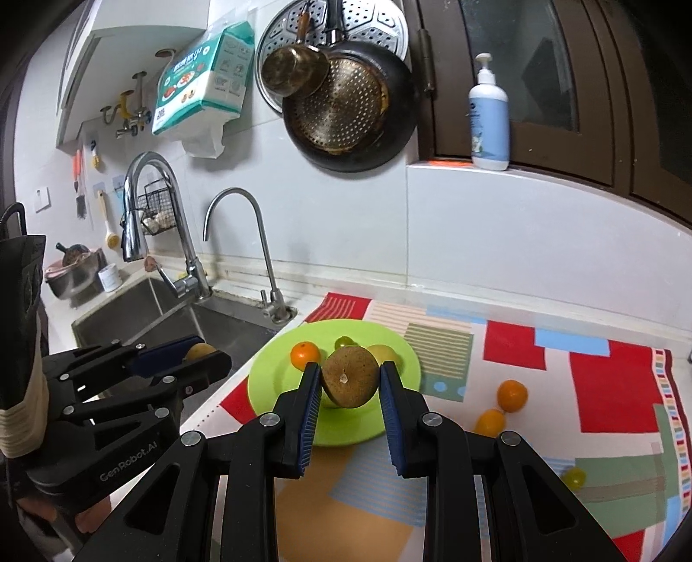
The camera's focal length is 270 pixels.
**quick check: the spot at <164, 144> or the spot at <486, 110> closer to cam?
1) the spot at <486, 110>
2) the spot at <164, 144>**
1

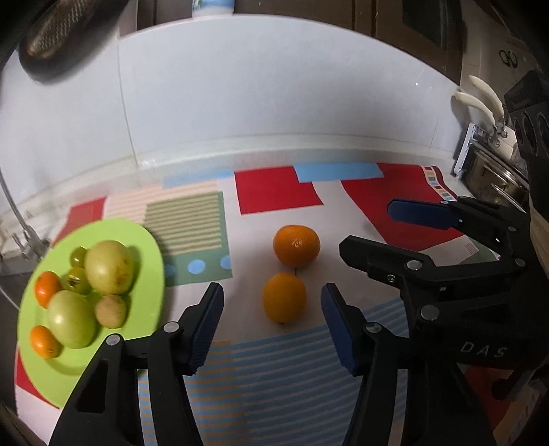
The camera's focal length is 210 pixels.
**quick check: the green plate located at <150, 260> or the spot at <304, 96> closer to cam?
1) the green plate located at <150, 260>
2) the spot at <304, 96>**
1

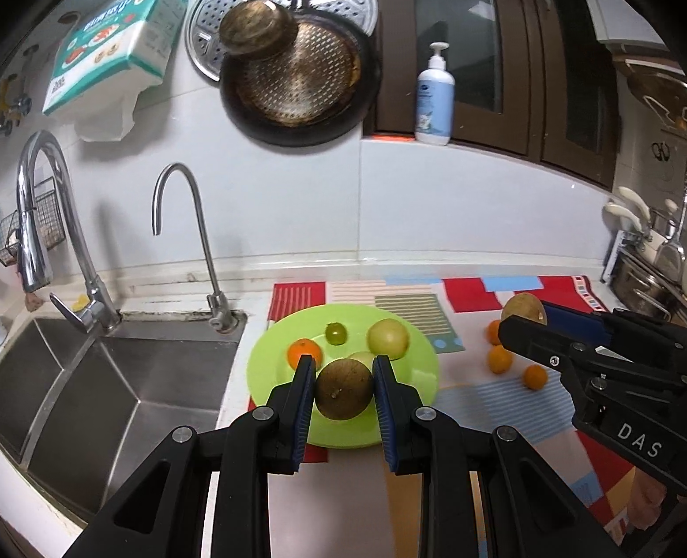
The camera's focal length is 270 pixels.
**quick check: the green plate located at <268, 370> or the spot at <352, 452> closer to cam?
1) the green plate located at <268, 370>
2) the spot at <352, 452>**
2

